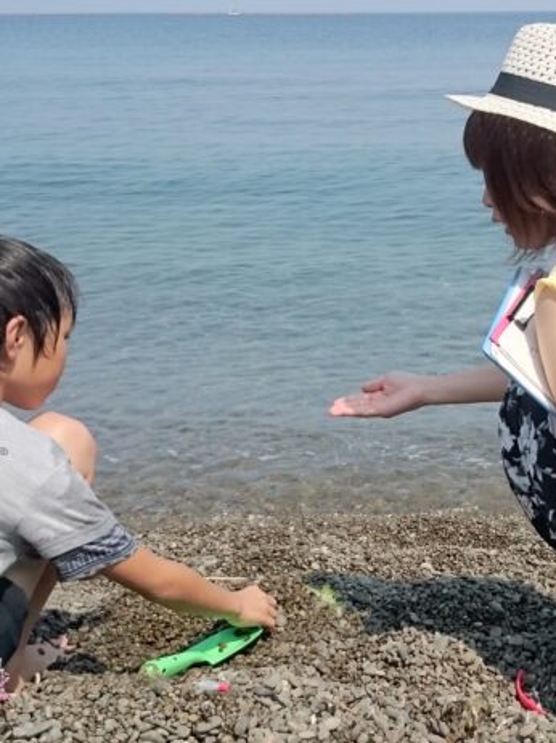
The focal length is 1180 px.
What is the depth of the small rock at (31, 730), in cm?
289.1
